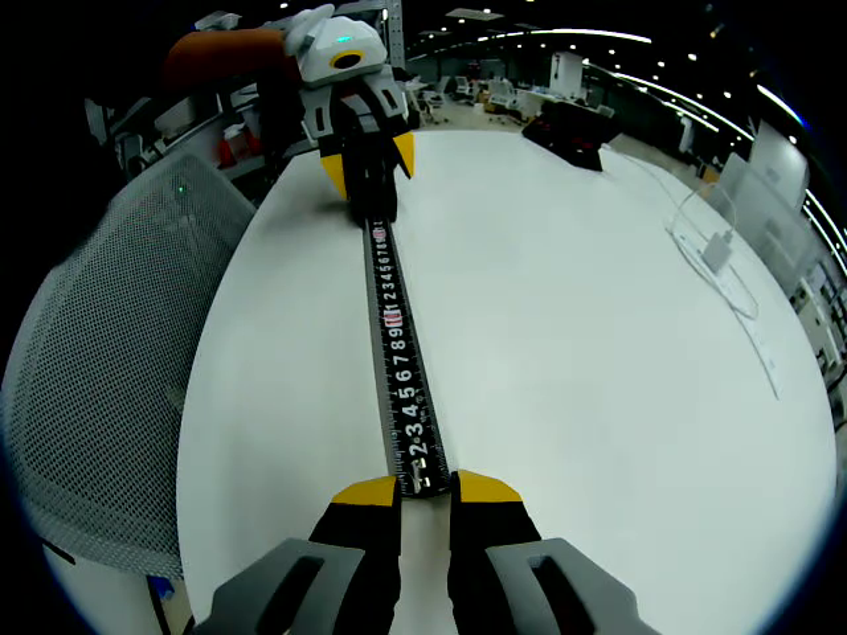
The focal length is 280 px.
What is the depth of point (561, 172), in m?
0.35
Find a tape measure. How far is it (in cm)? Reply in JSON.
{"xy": [410, 423], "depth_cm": 13.2}
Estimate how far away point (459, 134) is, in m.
0.46
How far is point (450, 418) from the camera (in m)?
0.15
